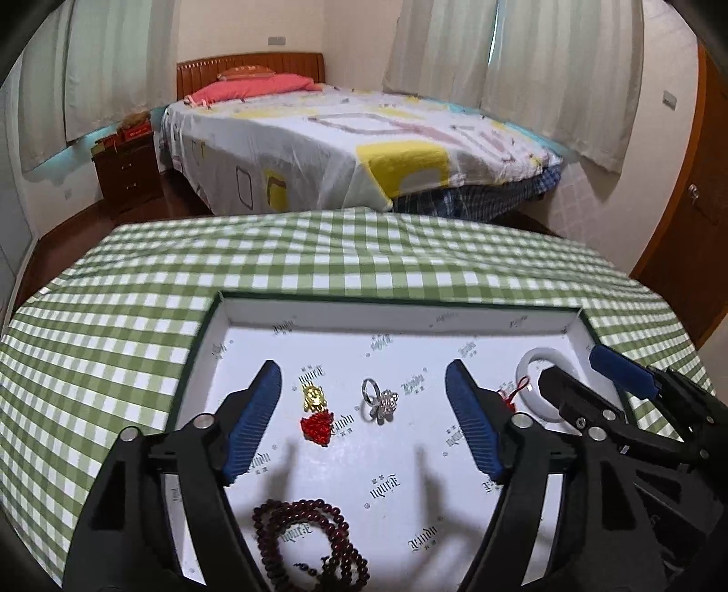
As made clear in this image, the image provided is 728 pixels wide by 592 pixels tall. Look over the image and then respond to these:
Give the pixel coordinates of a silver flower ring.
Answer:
(380, 401)

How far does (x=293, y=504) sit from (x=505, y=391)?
0.168 meters

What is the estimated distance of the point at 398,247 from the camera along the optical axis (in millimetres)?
332

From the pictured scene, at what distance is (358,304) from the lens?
0.202 metres

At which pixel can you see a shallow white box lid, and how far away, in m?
(401, 326), 0.217 m

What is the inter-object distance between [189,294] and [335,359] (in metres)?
0.155

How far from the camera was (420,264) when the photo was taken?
27.1 cm

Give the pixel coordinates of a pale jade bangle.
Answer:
[539, 387]

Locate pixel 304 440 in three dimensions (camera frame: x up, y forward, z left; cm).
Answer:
(-9.0, 15.4, 3.7)

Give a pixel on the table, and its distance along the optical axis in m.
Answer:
(319,255), 0.277 m

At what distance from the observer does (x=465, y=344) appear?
21.9 centimetres

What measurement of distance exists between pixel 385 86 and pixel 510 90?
37.65 inches

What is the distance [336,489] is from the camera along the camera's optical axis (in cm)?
13.3

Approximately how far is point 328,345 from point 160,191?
199.4 cm

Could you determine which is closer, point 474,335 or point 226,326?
point 226,326

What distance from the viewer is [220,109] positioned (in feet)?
3.054

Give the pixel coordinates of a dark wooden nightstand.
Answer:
(128, 169)

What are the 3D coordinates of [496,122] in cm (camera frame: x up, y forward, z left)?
(95.4, 121.9, -73.8)

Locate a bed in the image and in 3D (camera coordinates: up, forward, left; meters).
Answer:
(355, 150), at (0.211, 0.376, 0.012)

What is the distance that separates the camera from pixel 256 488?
126 mm

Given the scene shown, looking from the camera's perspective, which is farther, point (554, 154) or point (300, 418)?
point (554, 154)

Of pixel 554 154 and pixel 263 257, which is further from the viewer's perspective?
pixel 554 154

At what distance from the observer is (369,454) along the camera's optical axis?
151mm
